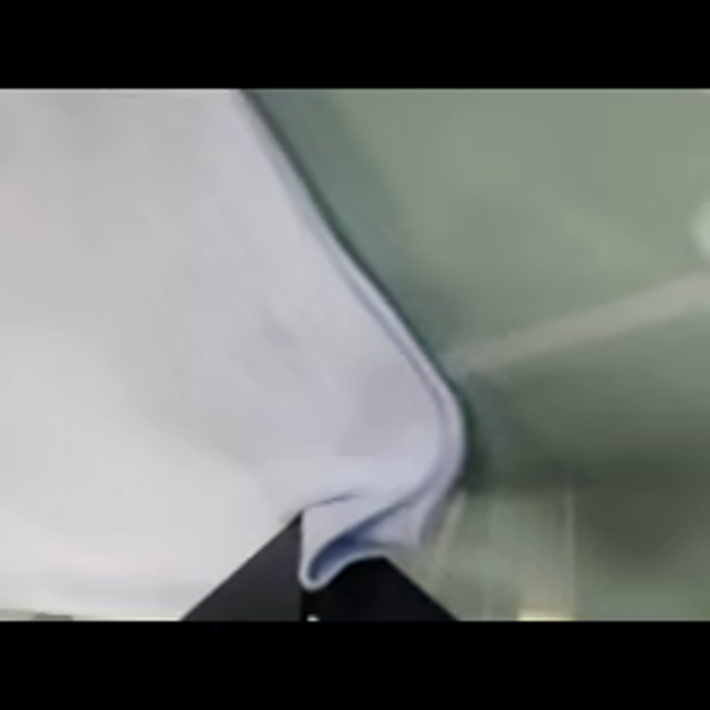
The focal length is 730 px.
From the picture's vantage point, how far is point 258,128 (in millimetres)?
126

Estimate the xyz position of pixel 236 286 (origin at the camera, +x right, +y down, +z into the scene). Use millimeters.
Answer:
(-15, -22, 147)

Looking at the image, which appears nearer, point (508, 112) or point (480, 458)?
point (508, 112)

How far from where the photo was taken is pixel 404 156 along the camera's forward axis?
119 mm

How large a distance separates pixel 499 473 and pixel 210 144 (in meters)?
0.089

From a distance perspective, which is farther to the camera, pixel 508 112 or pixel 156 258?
pixel 156 258

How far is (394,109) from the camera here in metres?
0.114

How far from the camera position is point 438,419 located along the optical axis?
14.9cm

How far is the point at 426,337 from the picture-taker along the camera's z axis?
0.468ft

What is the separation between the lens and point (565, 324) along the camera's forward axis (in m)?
0.126

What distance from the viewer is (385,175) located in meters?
0.122

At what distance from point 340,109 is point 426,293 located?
37 millimetres

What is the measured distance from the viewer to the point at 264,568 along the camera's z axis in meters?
0.154

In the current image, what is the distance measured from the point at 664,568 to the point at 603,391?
0.046 metres

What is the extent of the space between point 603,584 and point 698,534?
28 millimetres

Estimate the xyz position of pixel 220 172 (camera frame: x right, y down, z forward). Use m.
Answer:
(-0.016, -0.041, 0.133)

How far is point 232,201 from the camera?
136mm

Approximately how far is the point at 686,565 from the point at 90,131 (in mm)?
145

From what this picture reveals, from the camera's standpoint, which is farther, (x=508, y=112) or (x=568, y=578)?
(x=568, y=578)

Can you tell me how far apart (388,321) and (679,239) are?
5.2 centimetres

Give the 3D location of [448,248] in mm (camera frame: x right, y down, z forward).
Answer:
(24, -25, 126)
